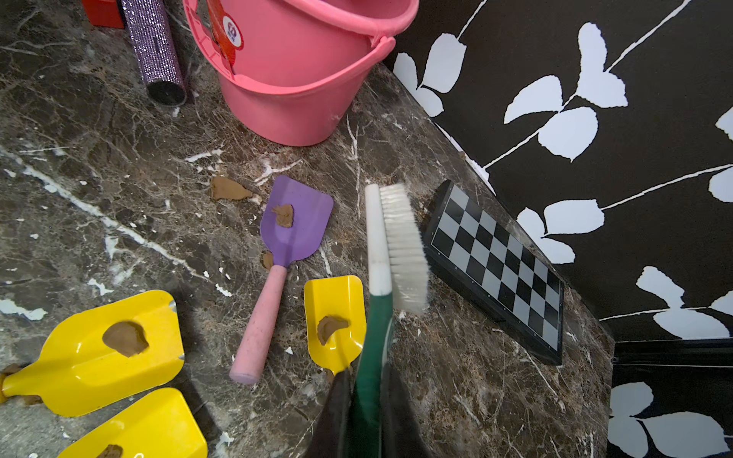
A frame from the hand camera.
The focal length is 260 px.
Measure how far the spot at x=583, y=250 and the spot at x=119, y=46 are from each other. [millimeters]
776

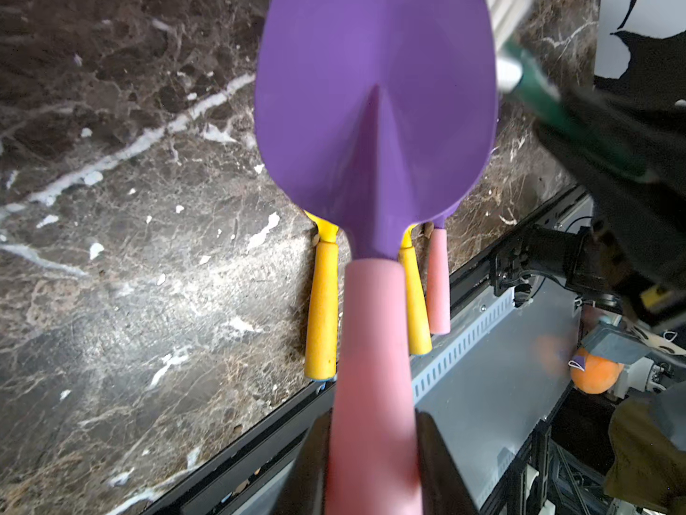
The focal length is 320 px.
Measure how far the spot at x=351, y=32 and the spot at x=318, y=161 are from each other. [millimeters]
35

